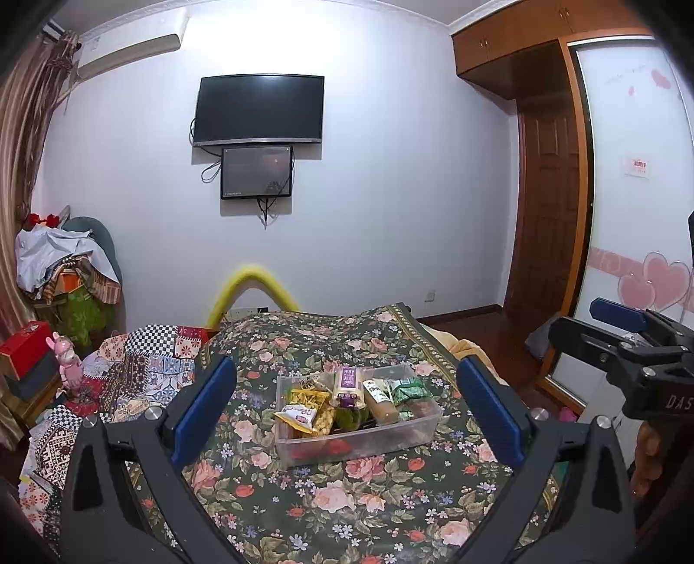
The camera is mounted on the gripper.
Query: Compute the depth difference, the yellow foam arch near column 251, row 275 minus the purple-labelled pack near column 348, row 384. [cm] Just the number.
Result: 111.5
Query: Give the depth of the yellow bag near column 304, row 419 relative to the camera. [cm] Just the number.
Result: 33.6
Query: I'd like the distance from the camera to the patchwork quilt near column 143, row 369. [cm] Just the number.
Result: 71.4
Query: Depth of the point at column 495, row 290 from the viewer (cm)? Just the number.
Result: 226.5
